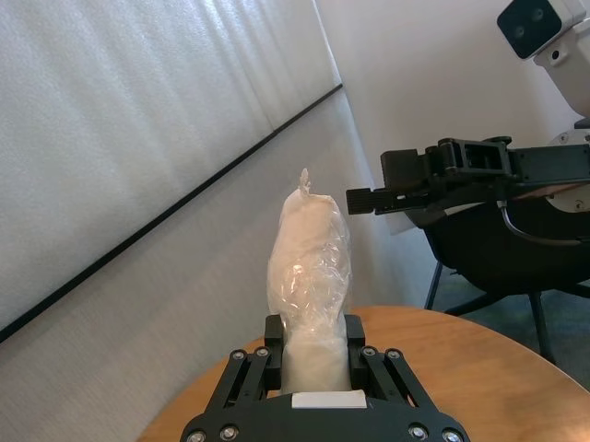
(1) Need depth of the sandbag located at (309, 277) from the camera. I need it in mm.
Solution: 171 millimeters.
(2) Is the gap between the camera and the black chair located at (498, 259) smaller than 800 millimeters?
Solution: No.
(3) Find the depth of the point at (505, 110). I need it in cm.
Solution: 100.4 centimeters.
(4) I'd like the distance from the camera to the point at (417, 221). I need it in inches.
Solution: 41.3 inches.
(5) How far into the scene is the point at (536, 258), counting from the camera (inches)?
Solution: 35.5 inches.
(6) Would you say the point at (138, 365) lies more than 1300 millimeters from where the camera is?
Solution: No.
